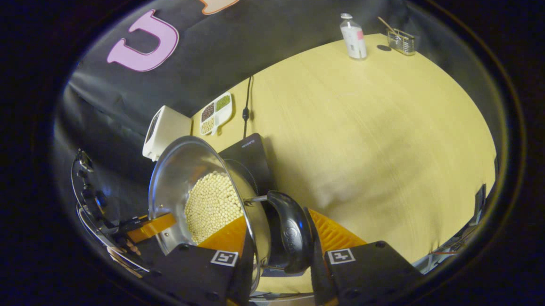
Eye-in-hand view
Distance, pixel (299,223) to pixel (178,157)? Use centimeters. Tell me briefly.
Somewhere around 22.3 cm.
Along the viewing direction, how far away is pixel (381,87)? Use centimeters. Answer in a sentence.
I'd say 27.3 cm.
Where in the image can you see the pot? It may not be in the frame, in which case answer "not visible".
(203,199)
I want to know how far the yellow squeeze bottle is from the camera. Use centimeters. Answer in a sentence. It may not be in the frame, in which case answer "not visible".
not visible
